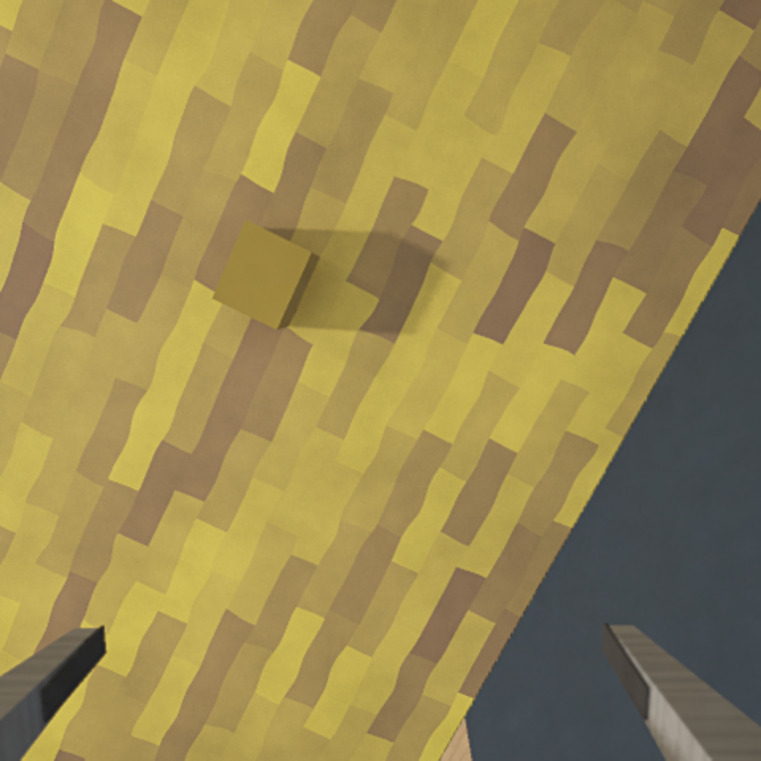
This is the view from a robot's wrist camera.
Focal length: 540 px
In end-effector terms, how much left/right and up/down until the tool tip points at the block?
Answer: left 53 millimetres, up 86 millimetres
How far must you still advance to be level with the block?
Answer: 149 millimetres
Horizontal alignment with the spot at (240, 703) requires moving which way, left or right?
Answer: left
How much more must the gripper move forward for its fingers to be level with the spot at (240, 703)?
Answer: 181 millimetres
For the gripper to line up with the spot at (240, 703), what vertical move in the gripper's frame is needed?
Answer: down 162 millimetres
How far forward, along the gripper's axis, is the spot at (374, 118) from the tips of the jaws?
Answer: 177 millimetres
